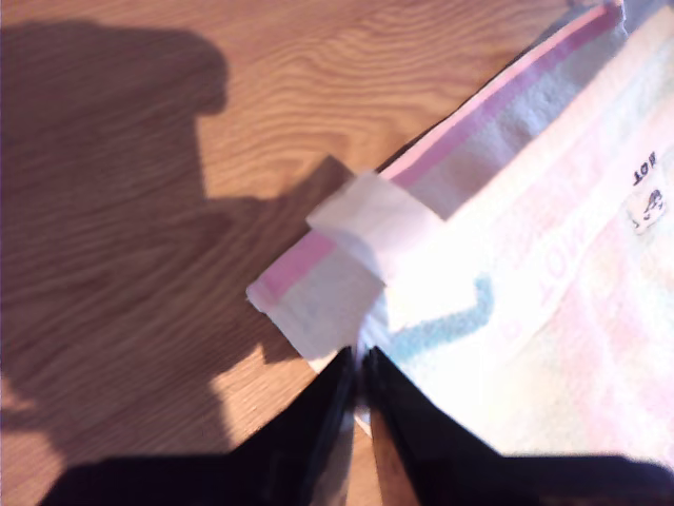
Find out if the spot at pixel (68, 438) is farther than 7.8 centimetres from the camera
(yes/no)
Yes.

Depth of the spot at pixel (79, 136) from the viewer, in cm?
~18.0 centimetres.

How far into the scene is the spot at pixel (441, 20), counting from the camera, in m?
~0.226 metres.

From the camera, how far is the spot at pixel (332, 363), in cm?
~12.0 centimetres.

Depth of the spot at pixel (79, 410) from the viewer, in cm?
~17.8 centimetres.

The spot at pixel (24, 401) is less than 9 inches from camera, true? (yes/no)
Yes.

